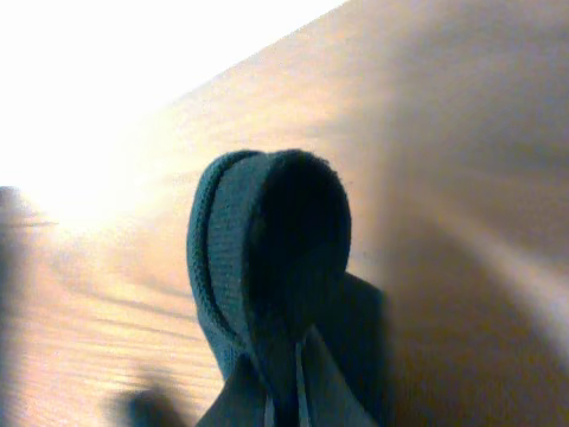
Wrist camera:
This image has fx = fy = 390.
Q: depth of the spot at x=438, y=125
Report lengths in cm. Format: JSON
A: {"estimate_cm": 13.9}
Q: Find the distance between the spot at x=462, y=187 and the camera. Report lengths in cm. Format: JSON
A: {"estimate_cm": 13.3}
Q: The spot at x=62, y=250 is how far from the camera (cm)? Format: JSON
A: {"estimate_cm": 31.6}
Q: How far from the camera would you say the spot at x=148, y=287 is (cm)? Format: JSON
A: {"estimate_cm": 24.1}
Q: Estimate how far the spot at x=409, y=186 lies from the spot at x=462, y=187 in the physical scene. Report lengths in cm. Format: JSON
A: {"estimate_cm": 1.9}
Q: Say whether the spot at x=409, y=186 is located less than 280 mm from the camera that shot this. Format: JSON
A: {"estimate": true}
